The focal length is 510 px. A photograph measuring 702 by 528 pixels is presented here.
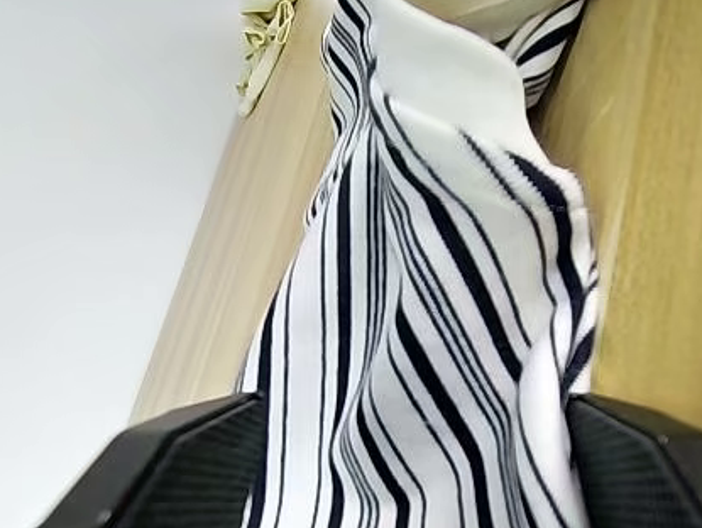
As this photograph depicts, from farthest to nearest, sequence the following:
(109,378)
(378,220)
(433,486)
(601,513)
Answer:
1. (109,378)
2. (378,220)
3. (433,486)
4. (601,513)

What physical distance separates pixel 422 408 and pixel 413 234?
0.131ft

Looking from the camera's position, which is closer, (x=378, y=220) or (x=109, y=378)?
(x=378, y=220)

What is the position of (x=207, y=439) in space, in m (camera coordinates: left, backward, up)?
(0.022, -0.077, -0.027)

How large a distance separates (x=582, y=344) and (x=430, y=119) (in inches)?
2.25

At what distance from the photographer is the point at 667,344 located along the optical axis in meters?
0.092

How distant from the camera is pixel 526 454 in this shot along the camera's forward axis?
0.283ft

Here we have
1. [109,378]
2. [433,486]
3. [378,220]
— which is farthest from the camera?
[109,378]

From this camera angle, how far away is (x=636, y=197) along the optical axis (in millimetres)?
112

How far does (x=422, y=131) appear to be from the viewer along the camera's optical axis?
0.374ft

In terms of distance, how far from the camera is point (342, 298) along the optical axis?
0.167 metres

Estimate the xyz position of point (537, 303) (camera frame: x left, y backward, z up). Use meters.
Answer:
(-0.039, -0.104, -0.008)

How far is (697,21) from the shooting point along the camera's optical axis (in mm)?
116

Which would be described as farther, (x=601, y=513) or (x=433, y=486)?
(x=433, y=486)

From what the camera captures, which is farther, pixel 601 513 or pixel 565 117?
pixel 565 117

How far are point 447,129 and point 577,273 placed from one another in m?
0.041

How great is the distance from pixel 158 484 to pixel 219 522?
0.065ft

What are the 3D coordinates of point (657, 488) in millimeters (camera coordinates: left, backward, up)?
(-40, -59, -29)

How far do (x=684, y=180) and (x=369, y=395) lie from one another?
0.084m

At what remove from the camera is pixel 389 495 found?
0.381 ft

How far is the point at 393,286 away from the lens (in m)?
0.129

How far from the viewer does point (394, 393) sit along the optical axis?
118mm

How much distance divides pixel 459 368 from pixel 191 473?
5.9cm
